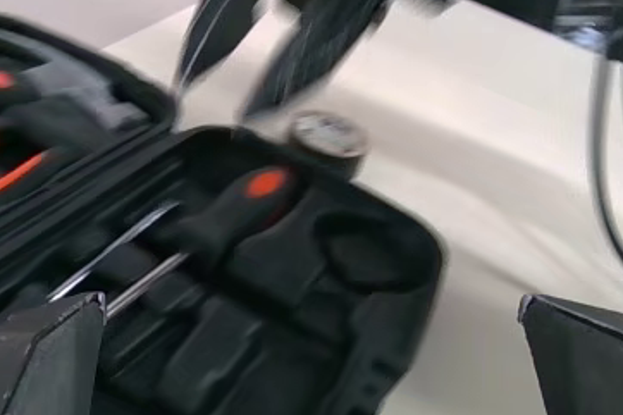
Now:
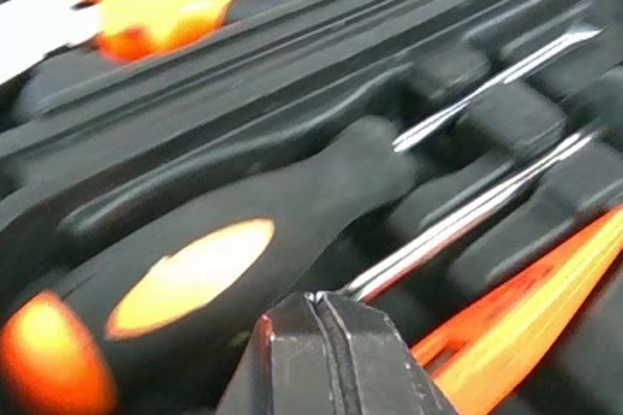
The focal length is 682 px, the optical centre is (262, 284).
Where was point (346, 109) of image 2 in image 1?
[24, 277]
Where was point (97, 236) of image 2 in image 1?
out of view
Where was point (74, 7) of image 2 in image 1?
out of view
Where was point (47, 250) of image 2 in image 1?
out of view
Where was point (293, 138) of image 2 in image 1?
out of view
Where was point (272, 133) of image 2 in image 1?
out of view
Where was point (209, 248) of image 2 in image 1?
out of view
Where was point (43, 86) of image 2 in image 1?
out of view
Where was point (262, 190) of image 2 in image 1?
out of view
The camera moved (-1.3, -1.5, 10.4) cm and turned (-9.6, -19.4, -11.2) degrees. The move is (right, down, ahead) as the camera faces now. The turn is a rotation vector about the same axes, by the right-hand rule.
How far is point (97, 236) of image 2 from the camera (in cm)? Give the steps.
In image 1: out of view, so can't triangulate
Depth by eye ≈ 11.6 cm
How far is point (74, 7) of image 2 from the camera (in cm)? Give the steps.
In image 1: out of view, so can't triangulate
Depth by eye ≈ 14.3 cm
